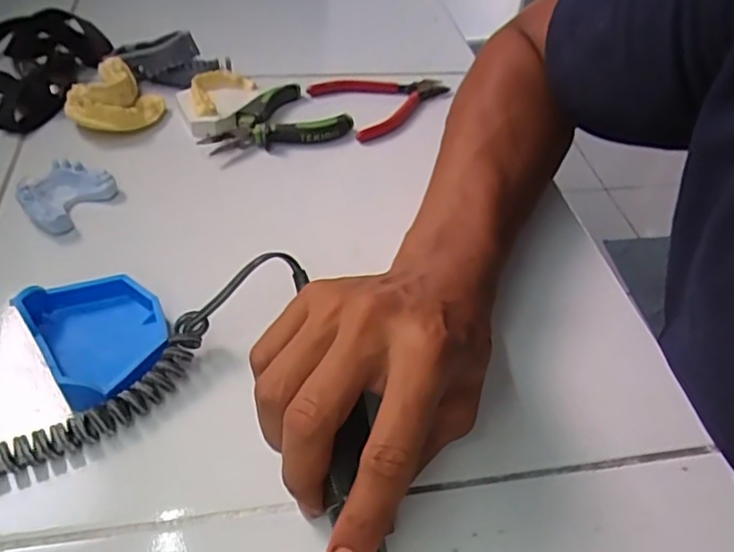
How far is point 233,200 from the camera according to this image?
46.7cm

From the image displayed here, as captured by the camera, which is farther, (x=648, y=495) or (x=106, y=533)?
(x=648, y=495)

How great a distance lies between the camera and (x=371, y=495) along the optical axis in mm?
242

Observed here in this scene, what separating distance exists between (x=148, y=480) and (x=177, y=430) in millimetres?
27

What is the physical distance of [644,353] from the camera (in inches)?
14.21

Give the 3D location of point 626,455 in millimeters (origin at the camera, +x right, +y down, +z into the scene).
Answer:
(133, 92, 314)

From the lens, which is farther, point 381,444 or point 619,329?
point 619,329

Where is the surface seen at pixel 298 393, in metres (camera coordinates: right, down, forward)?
(-0.028, 0.049, 0.255)

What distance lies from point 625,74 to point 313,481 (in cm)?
27.7

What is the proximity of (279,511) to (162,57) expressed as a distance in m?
0.376

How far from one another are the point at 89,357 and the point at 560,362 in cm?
26.5

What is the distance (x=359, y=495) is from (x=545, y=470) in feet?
0.361

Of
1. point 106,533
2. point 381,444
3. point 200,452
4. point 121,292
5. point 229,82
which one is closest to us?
point 381,444

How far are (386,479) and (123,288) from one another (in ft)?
0.648

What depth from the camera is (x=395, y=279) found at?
0.308 meters

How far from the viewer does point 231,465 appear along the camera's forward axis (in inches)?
11.53

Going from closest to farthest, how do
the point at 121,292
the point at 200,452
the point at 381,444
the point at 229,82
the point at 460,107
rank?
the point at 381,444 < the point at 200,452 < the point at 121,292 < the point at 460,107 < the point at 229,82

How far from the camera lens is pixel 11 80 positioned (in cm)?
48.8

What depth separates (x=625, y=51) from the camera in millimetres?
348

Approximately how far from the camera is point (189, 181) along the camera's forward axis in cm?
44.7

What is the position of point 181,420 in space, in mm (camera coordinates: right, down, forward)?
(-93, 72, 307)

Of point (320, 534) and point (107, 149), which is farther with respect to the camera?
point (107, 149)

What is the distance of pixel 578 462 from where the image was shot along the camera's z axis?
31.0 cm
